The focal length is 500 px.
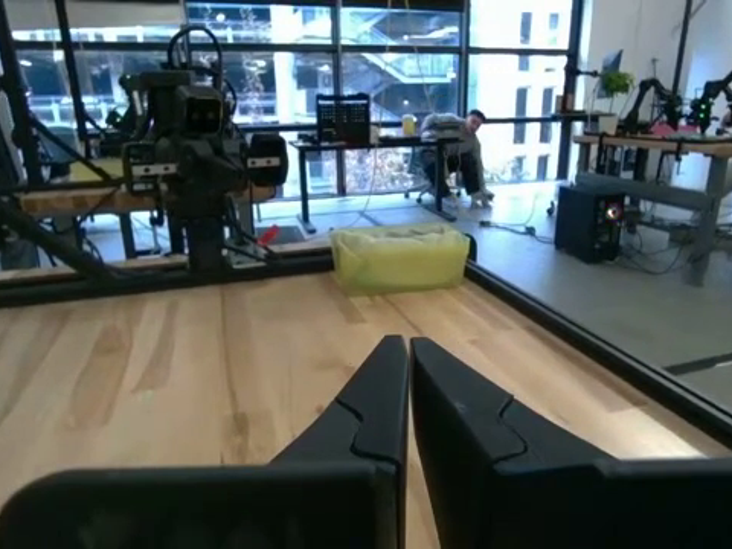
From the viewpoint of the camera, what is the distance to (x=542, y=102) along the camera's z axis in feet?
15.165

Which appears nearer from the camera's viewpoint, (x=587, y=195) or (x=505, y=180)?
(x=587, y=195)

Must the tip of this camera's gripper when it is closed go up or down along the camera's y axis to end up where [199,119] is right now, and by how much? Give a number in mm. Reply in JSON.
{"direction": "up", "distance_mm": 191}

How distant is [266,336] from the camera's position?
0.559 m

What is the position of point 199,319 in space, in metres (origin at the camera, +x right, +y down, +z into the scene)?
(-0.204, 0.055, 0.609)

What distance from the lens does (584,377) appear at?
465 millimetres

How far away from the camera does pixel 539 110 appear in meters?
4.642

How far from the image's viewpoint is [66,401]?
17.28 inches

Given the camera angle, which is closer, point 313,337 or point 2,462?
point 2,462

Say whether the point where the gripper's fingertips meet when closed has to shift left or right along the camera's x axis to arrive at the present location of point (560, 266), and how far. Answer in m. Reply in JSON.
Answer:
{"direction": "right", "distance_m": 1.330}

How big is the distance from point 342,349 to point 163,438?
0.198 meters

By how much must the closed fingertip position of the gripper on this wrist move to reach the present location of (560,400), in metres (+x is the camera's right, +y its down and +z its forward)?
(0.158, 0.091, 0.321)

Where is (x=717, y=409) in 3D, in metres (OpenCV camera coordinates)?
(0.277, 0.106, 0.383)

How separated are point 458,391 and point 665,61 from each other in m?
4.435

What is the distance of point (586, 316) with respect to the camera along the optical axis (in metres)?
2.615

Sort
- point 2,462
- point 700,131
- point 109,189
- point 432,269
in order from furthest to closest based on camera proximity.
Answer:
point 700,131
point 109,189
point 432,269
point 2,462

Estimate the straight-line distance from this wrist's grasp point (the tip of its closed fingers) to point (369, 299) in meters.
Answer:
0.551

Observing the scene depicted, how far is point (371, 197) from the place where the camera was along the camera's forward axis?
4631mm

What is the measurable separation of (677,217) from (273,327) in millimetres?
3768

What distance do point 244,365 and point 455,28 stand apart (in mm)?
4542

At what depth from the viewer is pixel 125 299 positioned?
0.677m

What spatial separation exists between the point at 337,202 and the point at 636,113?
8.056ft

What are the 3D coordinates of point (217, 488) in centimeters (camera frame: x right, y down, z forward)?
(-1.0, 1.5, 3.4)

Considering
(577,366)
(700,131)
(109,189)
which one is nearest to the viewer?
(577,366)

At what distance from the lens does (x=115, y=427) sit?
40.4 cm

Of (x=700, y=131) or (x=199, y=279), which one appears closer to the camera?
(x=199, y=279)

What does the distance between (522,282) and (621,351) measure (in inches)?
107.42
